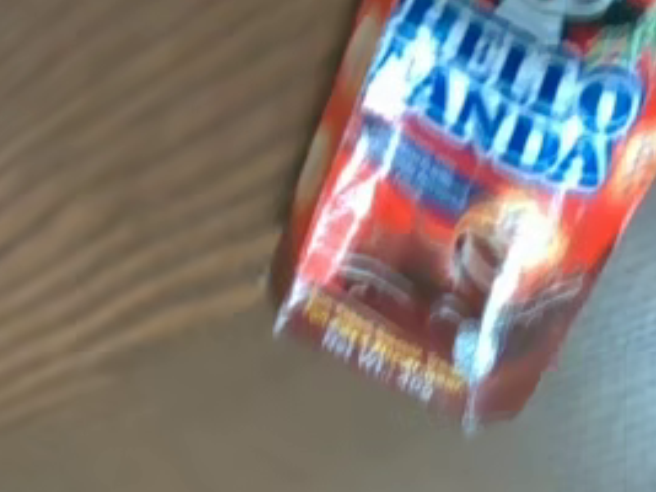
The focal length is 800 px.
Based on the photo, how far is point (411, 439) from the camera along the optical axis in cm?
24.6

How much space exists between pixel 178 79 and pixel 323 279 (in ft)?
0.265

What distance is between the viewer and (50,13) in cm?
24.4

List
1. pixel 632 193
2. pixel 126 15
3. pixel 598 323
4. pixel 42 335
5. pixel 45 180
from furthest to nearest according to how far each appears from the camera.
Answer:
pixel 42 335 → pixel 45 180 → pixel 126 15 → pixel 598 323 → pixel 632 193

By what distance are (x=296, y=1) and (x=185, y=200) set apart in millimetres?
68

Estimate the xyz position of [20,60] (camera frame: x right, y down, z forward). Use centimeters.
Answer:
(-9.1, -5.4, 25.2)

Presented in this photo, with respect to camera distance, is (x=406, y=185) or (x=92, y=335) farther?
(x=92, y=335)

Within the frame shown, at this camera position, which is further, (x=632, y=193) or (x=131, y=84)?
(x=131, y=84)

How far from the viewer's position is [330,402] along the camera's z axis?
0.825ft

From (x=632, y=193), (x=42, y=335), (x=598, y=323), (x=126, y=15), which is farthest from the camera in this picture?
(x=42, y=335)

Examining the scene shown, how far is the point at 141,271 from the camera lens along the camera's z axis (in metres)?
0.261

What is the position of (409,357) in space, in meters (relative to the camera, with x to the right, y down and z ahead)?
(0.020, 0.027, 0.189)

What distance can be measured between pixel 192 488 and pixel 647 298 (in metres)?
0.169

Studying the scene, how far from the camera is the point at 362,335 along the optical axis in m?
0.194

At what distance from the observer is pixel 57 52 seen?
247mm

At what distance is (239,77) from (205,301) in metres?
0.071

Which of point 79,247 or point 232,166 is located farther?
point 79,247

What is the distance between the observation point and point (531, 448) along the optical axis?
232 mm

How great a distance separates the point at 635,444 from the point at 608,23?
12.7 cm

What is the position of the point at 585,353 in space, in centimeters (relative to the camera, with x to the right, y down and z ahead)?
(7.3, 3.0, 21.8)

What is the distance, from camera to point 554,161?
0.160 m

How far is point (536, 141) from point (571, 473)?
0.386 ft

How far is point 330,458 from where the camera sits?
258 millimetres
